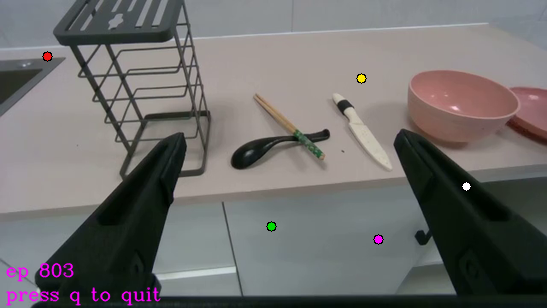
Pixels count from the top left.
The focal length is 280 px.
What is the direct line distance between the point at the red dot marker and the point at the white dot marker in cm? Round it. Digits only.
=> 95
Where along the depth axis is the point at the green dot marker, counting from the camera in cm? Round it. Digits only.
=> 46
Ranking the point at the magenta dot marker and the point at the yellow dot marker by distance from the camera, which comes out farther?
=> point at the yellow dot marker
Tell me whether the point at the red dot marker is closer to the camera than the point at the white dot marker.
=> no
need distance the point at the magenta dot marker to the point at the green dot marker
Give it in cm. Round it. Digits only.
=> 22
